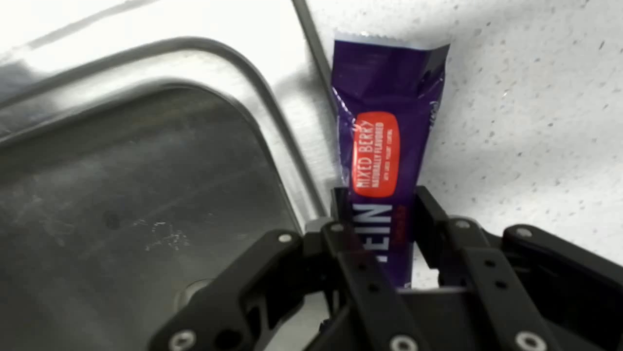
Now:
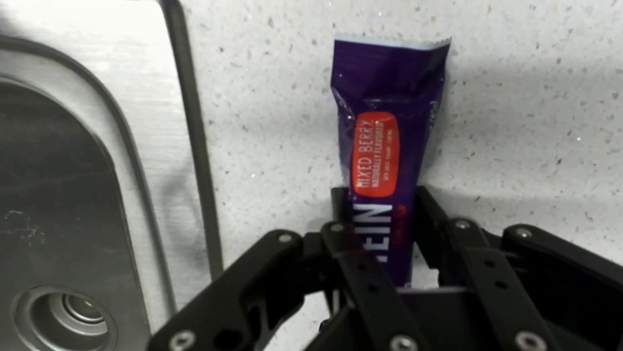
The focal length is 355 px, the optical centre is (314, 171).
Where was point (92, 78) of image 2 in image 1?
[230, 53]
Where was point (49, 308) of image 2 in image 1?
hidden
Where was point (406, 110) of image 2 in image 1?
moved
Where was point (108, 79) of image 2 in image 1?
[243, 49]
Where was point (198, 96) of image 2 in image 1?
[317, 39]
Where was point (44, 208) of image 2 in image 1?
[181, 214]
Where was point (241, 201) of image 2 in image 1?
hidden
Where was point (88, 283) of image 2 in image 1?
hidden
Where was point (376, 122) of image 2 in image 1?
moved
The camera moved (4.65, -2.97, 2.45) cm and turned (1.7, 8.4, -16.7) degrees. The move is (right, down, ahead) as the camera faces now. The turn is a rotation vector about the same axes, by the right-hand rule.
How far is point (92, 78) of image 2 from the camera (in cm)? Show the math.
In image 1: (230, 53)
Lens distortion: small
Without the rotation = (230, 53) rotated by (-1.7, -8.4, 16.7) degrees = (213, 33)
Disparity in x = 213 - 92 = 121 px
Pixels from centre = 213 - 314 = -101 px
Depth = (focal length * move right - pixels from centre * move ahead) / disparity = (355 * 4.65 - (-101) * 2.45) / 121 = (1650.75 - (-247.45)) / 121 = 1898.2 / 121 = 15.7 cm
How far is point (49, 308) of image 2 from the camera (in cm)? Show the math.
In image 1: hidden, so can't triangulate
Estimated depth ≈ 41.2 cm
